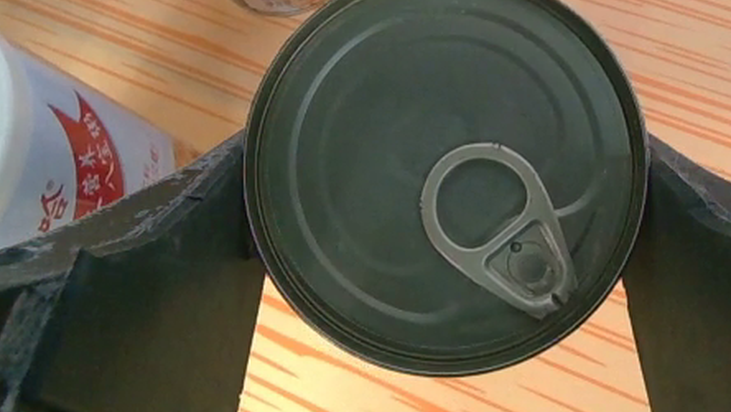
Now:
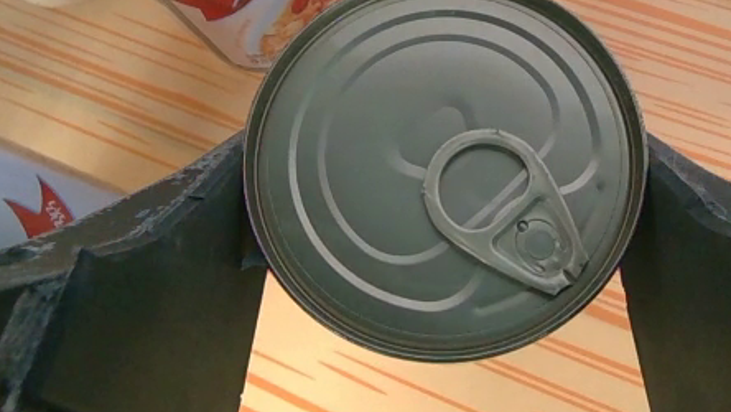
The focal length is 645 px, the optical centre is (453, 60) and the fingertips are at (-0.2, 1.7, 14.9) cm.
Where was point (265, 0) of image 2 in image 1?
out of view
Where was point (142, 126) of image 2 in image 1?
[162, 66]
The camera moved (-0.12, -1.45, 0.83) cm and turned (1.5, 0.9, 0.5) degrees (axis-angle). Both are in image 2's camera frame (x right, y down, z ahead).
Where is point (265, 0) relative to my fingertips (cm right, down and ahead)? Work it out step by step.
In image 1: out of view, so can't triangulate
Depth by eye ≈ 19.8 cm
Right of the camera = (x − centre x) × depth / focal length = (265 − 453) × 19.8 / 645 = -5.8 cm
Down from the camera = (y − centre y) × depth / focal length = (0 − 60) × 19.8 / 645 = -1.8 cm
Offset = (right, down, depth) − fingertips = (-5.8, -1.8, 19.8) − (-0.2, 1.7, 14.9) = (-5.6, -3.5, 4.9) cm
Between the fingers? no
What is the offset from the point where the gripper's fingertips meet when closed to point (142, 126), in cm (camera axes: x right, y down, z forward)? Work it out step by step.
In image 1: (162, 66)
Lens distortion: small
With the camera's turn undone = (162, 66) rotated by (-1.5, -0.9, -0.5) degrees = (150, 86)
Disparity in y = 86 − 126 = -40 px
Pixels from centre = 86 − 60 = 26 px
Depth = (focal length × move down − pixels from centre × move ahead) / disparity = (645 × (-1.45) − 26 × 0.83) / (-40) = (-935.25 − 21.58) / (-40) = -956.83 / (-40) = 23.9 cm
Right of the camera = (x − centre x) × depth / focal length = (142 − 453) × 23.9 / 645 = -11.5 cm
Down from the camera = (y − centre y) × depth / focal length = (126 − 60) × 23.9 / 645 = 2.4 cm
Offset = (right, down, depth) − fingertips = (-11.5, 2.4, 23.9) − (-0.2, 1.7, 14.9) = (-11.3, 0.7, 9.0) cm
Between the fingers? no
